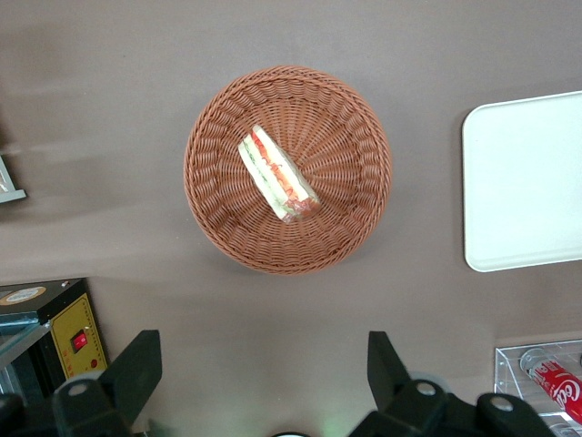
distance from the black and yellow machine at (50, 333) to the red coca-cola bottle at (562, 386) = 76.4 centimetres
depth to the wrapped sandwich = 43.4 centimetres
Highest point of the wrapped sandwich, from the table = 13.1 centimetres
